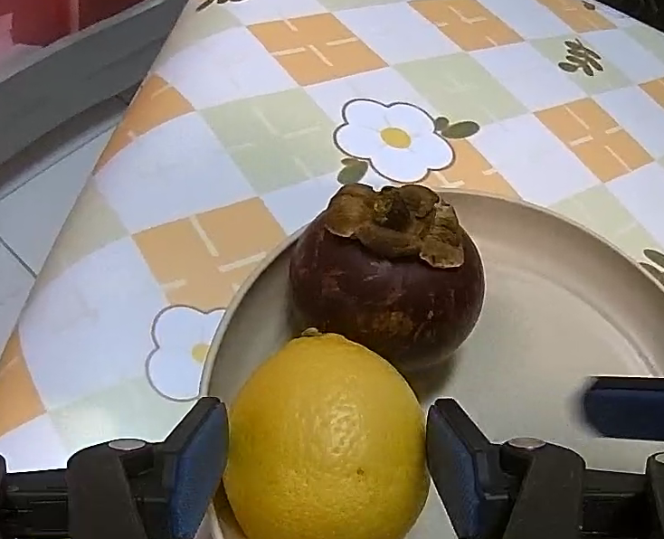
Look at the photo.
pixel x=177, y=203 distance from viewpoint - 10.0 inches
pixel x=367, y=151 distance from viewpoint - 11.5 inches
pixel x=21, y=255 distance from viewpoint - 30.9 inches
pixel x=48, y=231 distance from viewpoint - 32.0 inches
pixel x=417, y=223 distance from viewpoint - 7.5 inches
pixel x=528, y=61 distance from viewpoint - 14.6 inches
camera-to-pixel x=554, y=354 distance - 9.4 inches
